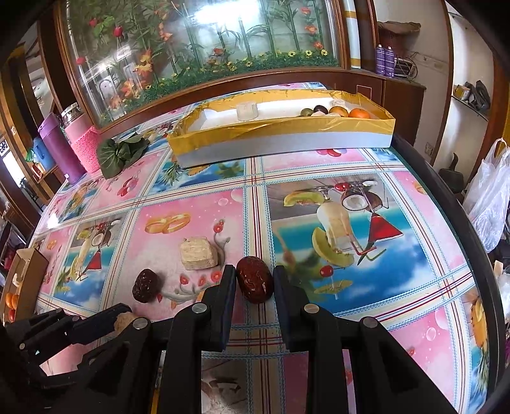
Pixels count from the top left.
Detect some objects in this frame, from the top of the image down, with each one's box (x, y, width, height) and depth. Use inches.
- orange fruit: [329, 106, 20, 11], 9.3 in
- orange fruit: [349, 108, 22, 11], 8.9 in
- green leafy vegetable: [97, 135, 52, 44], 11.5 in
- beige cube: [179, 237, 39, 33], 5.0 in
- dark wrinkled dried date: [236, 256, 38, 48], 4.4 in
- dark wrinkled dried date: [132, 269, 27, 34], 4.7 in

